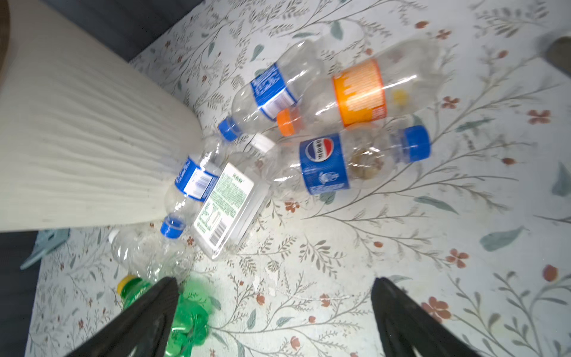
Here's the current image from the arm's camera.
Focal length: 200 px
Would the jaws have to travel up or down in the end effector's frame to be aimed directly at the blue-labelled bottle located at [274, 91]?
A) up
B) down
A) up
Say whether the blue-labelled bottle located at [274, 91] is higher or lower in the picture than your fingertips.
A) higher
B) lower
A) higher
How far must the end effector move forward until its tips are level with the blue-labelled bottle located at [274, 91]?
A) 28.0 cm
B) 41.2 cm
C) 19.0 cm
C) 19.0 cm
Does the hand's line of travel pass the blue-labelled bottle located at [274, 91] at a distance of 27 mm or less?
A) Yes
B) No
B) No
